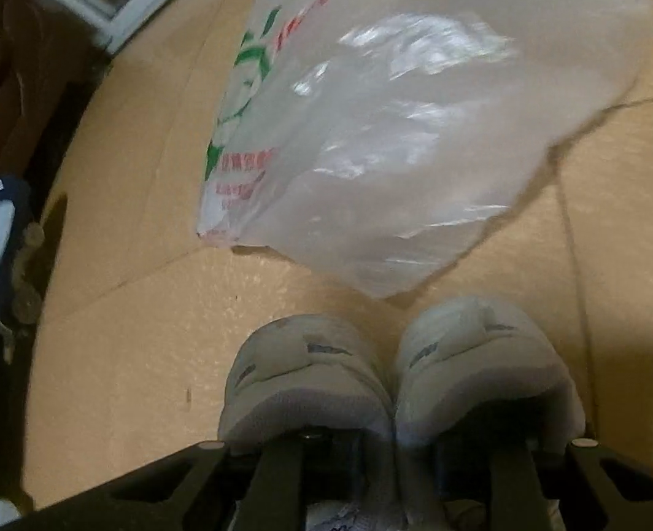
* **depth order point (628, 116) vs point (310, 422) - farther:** Point (628, 116)
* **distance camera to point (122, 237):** 63 centimeters
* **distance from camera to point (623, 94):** 24 centimeters
